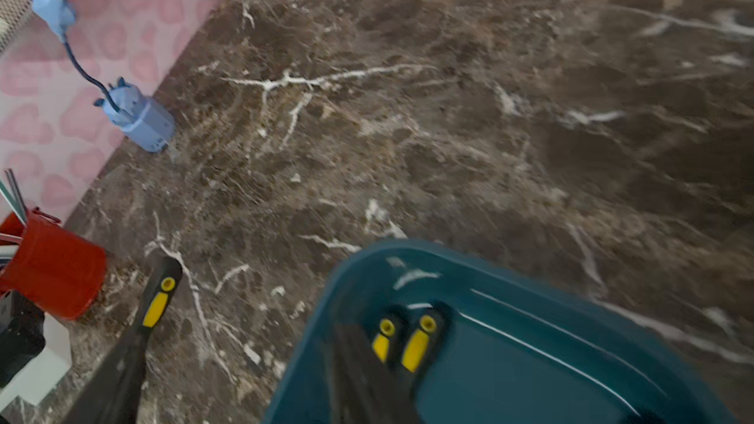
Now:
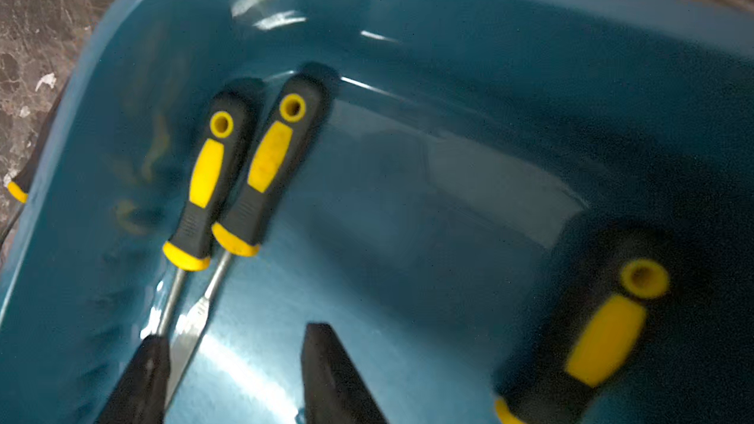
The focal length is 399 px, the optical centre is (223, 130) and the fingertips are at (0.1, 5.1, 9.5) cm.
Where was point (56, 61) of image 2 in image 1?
[285, 279]
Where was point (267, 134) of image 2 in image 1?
[413, 336]
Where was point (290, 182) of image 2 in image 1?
[429, 367]
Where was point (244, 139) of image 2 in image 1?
[400, 337]
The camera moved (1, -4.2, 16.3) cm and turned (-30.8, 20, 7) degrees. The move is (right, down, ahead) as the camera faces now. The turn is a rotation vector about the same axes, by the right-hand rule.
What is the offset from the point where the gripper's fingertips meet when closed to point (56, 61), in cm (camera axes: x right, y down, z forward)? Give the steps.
Match in image 1: (285, 279)
Lens distortion: small
With the camera's turn undone = (285, 279) rotated by (30.8, -20, -7) degrees = (145, 56)
Disparity in x = 145 - 56 = 89 px
Pixels from centre = 145 - 223 = -78 px
Depth = (focal length * move right - pixels from centre * move ahead) / disparity = (399 * 1 - (-78) * 16.3) / 89 = (399 - (-1271.4)) / 89 = 1670.4 / 89 = 18.8 cm
Right of the camera ~ -7.9 cm
Down from the camera ~ -3.1 cm
Offset = (right, down, depth) - fingertips = (-7.9, -3.1, 18.8) - (0.1, 5.1, 9.5) = (-8.0, -8.2, 9.3) cm
Between the fingers? no
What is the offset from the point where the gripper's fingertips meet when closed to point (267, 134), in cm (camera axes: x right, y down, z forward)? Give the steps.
Match in image 1: (413, 336)
Lens distortion: small, but non-square pixels can throw off triangulation
Estimated depth ~ 13.1 cm
Right of the camera = (x - centre x) * depth / focal length = (267 - 223) * 13.1 / 399 = 1.4 cm
Down from the camera = (y - centre y) * depth / focal length = (134 - 130) * 13.1 / 399 = 0.1 cm
Offset = (right, down, depth) - fingertips = (1.4, 0.1, 13.1) - (0.1, 5.1, 9.5) = (1.3, -5.0, 3.6) cm
Between the fingers? no
